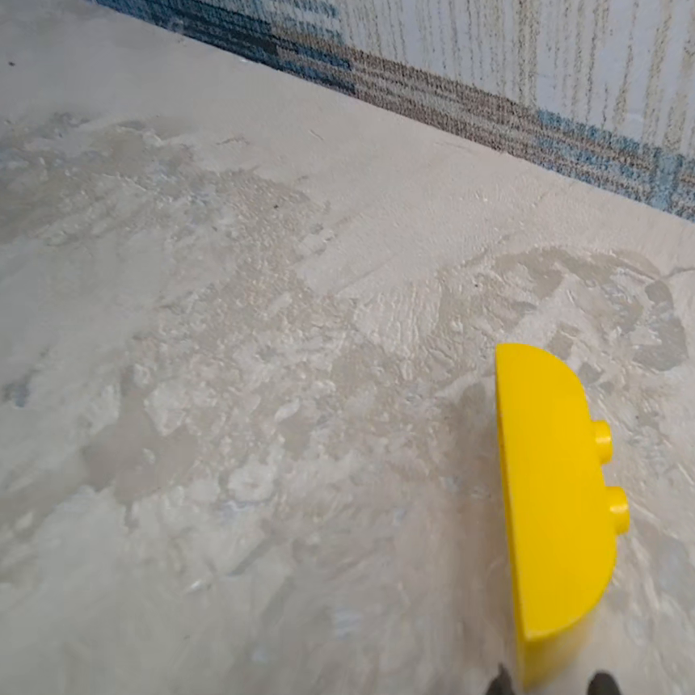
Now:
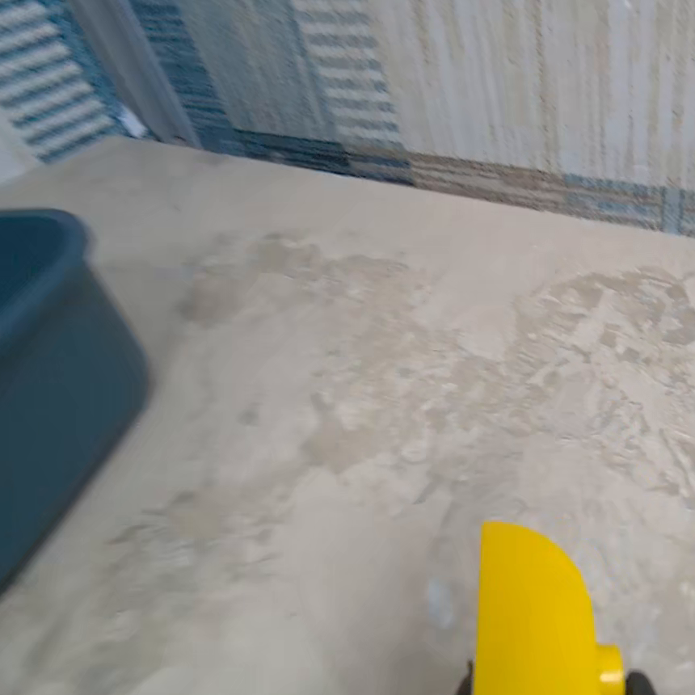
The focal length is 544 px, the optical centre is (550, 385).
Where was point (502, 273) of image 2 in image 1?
[432, 228]
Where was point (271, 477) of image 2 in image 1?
[20, 496]
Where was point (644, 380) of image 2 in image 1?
[601, 416]
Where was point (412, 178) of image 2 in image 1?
[352, 83]
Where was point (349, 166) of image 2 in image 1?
[277, 54]
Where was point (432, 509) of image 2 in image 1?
[255, 588]
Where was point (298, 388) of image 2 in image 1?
[104, 354]
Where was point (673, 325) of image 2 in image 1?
[649, 339]
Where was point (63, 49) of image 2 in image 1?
out of view
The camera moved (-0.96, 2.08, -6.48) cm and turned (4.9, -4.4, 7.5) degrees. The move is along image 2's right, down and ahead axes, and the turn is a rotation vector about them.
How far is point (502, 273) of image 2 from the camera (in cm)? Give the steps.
In image 1: (432, 228)
Lens distortion: small, but non-square pixels can throw off triangulation
Depth by eye ≈ 27.9 cm
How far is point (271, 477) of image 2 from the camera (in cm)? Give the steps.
In image 1: (20, 496)
Lens distortion: small
With the camera's turn undone = (20, 496) rotated by (-4.9, 4.4, -7.5) degrees = (104, 600)
Shift in x = 104 - 271 = -167 px
Pixels from centre = 104 - 550 = -446 px
Depth = (focal length × move right - pixels from centre × move ahead) / shift = (544 × (-0.96) - (-446) × (-6.48)) / (-167) = (-522.24 - 2890.08) / (-167) = -3412.32 / (-167) = 20.4 cm
